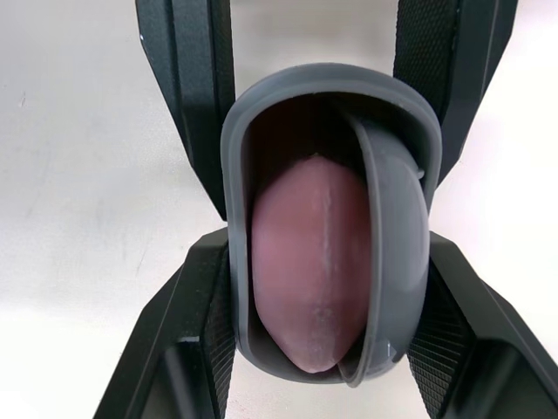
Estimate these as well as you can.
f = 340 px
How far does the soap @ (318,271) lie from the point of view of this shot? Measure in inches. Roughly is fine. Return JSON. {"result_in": 2}
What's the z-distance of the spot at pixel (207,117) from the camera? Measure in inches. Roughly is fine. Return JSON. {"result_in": 3}
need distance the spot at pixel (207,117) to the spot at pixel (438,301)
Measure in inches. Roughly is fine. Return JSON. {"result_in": 2}
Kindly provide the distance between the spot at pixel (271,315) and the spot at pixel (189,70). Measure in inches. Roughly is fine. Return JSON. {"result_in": 2}
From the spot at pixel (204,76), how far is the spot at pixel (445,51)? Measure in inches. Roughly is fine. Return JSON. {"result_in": 2}
